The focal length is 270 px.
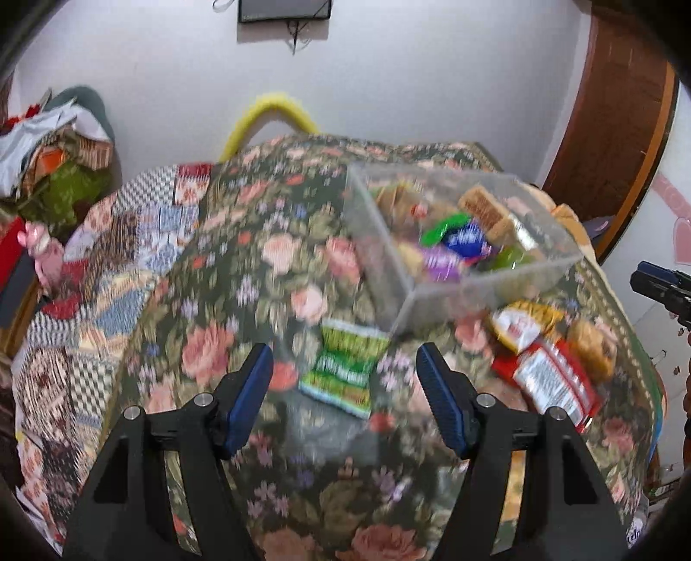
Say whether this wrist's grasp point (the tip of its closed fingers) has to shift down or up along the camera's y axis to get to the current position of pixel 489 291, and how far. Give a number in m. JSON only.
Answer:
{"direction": "up", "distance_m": 0.024}

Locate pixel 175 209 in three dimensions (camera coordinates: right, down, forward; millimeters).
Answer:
(-472, -194, 607)

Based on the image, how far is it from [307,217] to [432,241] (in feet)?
0.52

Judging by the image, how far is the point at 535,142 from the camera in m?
1.47

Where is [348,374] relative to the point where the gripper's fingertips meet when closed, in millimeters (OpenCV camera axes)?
(2, 36, 59)

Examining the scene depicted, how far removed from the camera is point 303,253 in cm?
26.9

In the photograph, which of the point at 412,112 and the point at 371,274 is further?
the point at 412,112

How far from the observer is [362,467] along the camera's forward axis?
15.7cm

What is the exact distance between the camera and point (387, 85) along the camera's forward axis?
1.08m

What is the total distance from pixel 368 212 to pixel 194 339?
0.20m

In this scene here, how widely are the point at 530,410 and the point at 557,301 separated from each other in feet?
0.54

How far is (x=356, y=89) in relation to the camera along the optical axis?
1072mm

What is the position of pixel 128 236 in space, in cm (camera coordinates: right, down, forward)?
(-60.0, -11.8, 54.0)

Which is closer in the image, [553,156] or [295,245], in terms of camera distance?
[295,245]

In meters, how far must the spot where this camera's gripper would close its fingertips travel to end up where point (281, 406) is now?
0.10

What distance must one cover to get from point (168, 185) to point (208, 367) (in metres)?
0.65

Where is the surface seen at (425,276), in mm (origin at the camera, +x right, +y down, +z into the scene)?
(54, -2, 177)

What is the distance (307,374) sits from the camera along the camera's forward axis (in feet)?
0.65

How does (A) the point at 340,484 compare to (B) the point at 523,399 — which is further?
(B) the point at 523,399

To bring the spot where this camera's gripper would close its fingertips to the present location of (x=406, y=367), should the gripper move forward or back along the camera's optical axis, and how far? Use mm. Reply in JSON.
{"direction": "forward", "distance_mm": 78}

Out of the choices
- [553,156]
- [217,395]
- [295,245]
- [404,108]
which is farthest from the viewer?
[553,156]

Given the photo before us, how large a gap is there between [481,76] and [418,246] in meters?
1.62

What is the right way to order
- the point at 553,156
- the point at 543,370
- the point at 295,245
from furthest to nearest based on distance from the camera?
the point at 553,156
the point at 295,245
the point at 543,370

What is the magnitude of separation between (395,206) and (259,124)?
3.908ft

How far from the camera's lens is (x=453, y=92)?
1.15 meters

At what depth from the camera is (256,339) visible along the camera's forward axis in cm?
21.1

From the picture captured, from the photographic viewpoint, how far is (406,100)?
3.800ft
